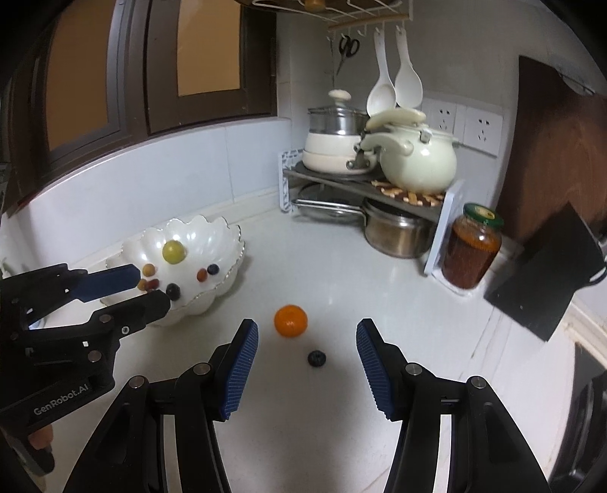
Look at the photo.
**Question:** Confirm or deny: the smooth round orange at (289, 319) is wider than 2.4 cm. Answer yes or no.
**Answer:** Yes.

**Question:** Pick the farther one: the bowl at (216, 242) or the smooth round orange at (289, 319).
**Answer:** The bowl.

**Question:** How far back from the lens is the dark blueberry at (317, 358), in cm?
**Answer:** 26 cm.

